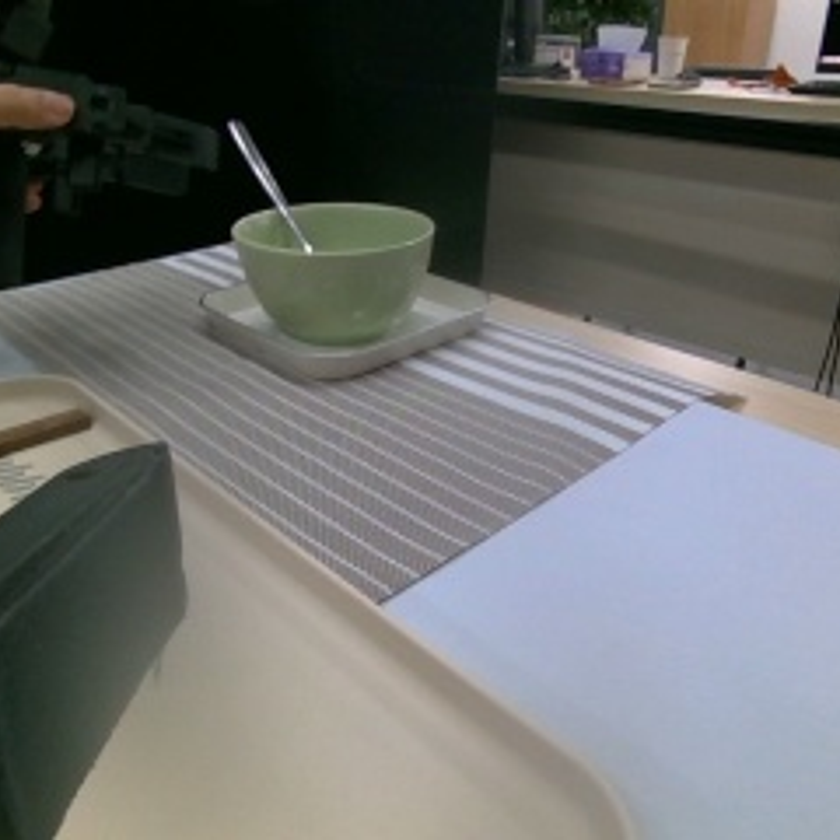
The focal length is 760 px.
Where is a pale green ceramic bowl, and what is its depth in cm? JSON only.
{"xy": [337, 292], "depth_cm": 42.1}
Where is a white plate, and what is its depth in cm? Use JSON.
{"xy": [435, 323], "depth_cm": 48.8}
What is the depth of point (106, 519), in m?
0.070
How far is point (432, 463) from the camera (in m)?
0.345
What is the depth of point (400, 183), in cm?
123.2
